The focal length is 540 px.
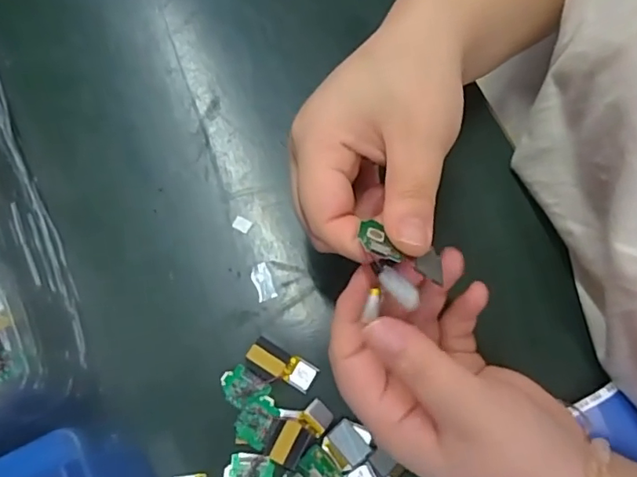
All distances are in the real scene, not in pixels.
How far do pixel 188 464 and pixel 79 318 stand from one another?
0.098m

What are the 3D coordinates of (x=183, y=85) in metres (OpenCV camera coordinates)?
(-0.086, -0.098, 0.348)

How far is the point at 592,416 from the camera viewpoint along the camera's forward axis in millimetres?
281

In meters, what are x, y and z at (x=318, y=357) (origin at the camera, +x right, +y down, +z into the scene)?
(0.000, 0.065, 0.298)

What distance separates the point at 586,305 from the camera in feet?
0.997

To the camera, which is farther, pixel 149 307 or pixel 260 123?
pixel 260 123

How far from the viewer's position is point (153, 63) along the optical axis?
0.355m

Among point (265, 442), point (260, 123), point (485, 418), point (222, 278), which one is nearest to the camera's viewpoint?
point (485, 418)

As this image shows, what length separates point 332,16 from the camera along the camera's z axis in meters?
0.361

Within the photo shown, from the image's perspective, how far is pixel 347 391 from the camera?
241 mm

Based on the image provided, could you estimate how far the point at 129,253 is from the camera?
314 millimetres

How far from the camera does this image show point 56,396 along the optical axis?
0.846 feet

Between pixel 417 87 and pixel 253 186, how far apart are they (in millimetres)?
134

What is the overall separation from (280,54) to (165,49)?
7.6cm

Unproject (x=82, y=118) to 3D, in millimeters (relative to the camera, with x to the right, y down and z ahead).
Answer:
(-151, -77, 348)

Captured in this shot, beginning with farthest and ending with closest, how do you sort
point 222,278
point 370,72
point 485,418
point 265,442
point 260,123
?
point 260,123
point 222,278
point 265,442
point 370,72
point 485,418

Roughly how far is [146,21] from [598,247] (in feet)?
1.019

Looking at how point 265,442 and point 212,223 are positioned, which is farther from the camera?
point 212,223

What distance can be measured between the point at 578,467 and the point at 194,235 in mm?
224

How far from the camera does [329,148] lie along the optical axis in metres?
0.224

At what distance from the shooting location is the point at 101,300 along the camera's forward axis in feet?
0.999

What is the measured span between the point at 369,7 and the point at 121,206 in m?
0.207

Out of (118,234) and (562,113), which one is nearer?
(562,113)
